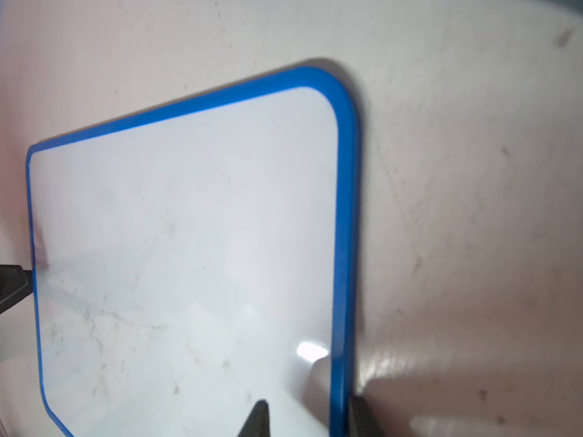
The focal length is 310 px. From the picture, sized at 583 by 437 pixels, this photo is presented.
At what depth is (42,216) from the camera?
27.1 centimetres

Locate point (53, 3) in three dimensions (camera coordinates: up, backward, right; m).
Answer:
(0.137, -0.235, -0.162)

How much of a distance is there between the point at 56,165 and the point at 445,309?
27.9 centimetres

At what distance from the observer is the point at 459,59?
75mm

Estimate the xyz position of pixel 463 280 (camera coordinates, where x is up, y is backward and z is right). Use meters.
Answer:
(-0.015, -0.076, 0.045)

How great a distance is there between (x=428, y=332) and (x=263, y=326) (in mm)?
62

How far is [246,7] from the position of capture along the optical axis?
11.9 cm

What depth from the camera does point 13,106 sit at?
310 mm

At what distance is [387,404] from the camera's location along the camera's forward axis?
91mm

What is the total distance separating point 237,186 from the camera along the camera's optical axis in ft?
0.406

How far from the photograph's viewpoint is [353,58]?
92 mm

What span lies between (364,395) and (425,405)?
2.0 cm

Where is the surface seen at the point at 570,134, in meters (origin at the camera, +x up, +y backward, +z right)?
(0.017, -0.063, 0.059)

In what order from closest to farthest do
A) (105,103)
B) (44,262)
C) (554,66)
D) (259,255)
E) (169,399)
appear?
1. (554,66)
2. (259,255)
3. (169,399)
4. (105,103)
5. (44,262)

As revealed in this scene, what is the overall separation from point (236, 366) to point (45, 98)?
249 millimetres

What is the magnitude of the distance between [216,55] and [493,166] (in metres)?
0.109

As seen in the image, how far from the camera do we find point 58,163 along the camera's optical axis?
24.4 cm

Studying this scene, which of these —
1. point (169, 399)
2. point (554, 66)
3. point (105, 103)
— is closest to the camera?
point (554, 66)

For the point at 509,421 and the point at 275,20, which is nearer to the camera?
the point at 509,421

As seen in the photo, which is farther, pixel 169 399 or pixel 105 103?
pixel 105 103

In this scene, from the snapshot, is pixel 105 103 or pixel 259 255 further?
pixel 105 103

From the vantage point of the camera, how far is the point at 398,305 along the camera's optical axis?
0.088 metres

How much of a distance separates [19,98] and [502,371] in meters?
0.389
